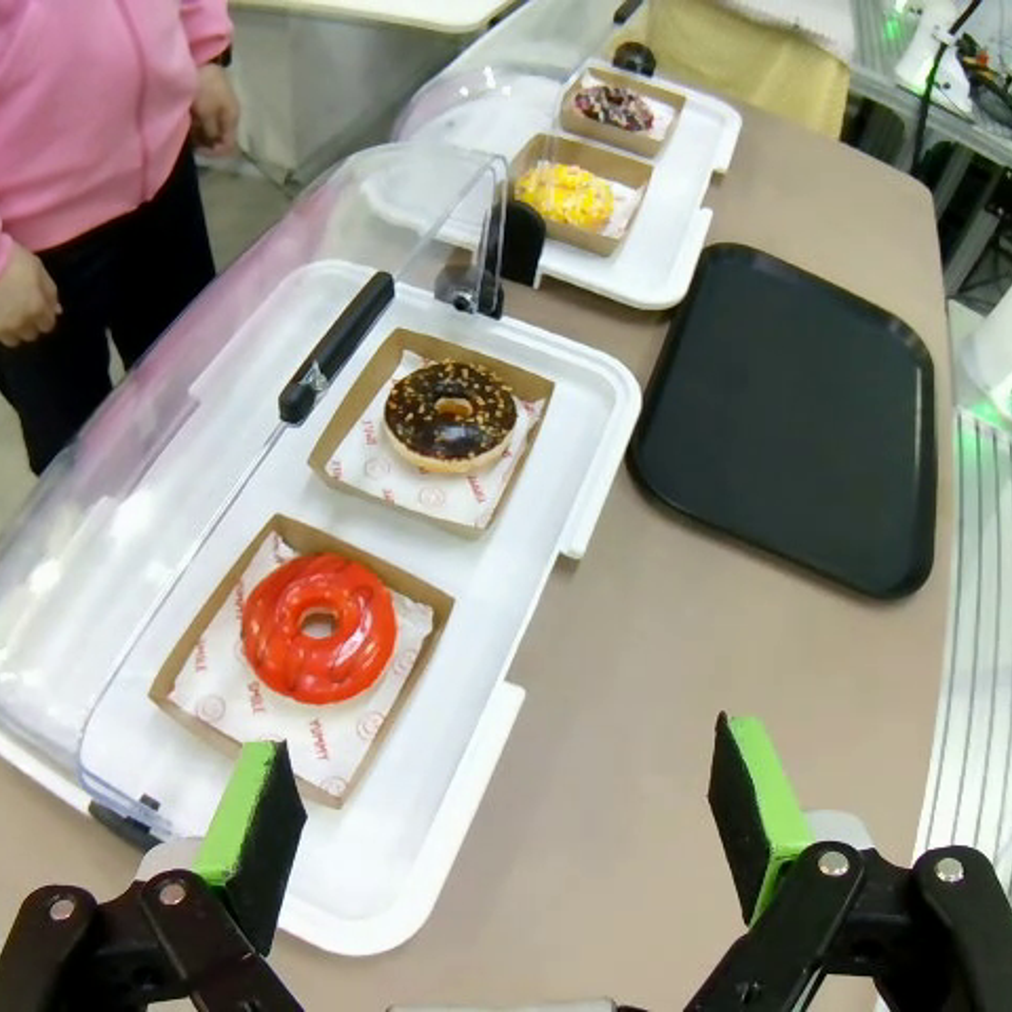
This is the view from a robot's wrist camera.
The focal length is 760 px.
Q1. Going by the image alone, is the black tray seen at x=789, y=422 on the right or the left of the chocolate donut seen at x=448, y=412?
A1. right

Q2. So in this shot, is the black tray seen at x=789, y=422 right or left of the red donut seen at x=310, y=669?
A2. right

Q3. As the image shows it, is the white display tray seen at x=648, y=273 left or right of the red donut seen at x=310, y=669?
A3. right

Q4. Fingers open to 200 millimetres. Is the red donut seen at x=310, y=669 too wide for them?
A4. no

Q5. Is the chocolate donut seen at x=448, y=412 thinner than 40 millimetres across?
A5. no

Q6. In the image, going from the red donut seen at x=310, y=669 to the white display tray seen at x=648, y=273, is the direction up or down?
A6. up

